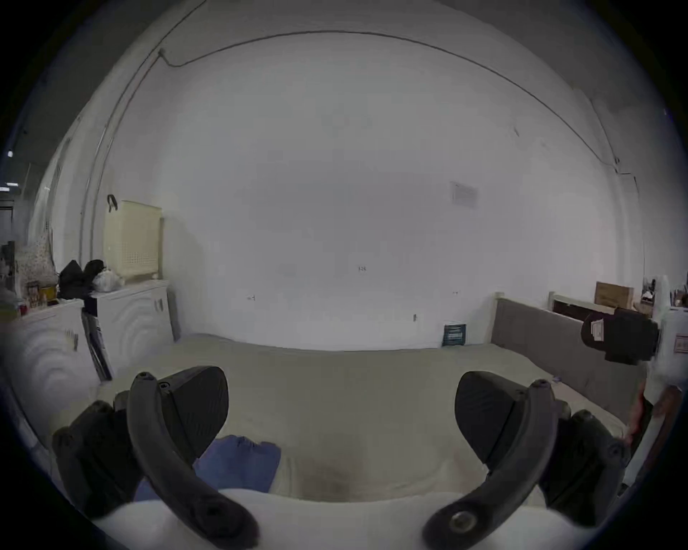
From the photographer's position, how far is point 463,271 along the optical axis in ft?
3.785

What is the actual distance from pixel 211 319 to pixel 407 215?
1384mm

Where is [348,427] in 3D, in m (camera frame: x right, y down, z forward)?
(0.013, 0.470, 0.516)

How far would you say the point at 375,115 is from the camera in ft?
3.431

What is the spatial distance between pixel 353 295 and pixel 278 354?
0.527 meters

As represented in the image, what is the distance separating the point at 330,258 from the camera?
1.122 m

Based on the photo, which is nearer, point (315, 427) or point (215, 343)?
point (315, 427)

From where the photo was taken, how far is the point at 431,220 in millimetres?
1118

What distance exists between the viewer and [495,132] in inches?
41.39

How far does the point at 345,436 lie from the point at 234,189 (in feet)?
4.420

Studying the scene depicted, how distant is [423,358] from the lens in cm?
100.3

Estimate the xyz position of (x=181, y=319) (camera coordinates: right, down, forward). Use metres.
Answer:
(-1.146, 0.311, 1.116)

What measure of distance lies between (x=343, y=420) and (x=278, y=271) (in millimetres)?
836

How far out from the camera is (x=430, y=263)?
3.746ft

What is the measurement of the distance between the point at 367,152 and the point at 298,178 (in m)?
0.437

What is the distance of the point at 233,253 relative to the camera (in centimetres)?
110.2

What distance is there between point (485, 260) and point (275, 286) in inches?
53.23

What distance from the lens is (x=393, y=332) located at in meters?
1.167

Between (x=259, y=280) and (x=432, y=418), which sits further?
(x=259, y=280)

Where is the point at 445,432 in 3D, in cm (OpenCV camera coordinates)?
(31.5, 48.9, 45.9)
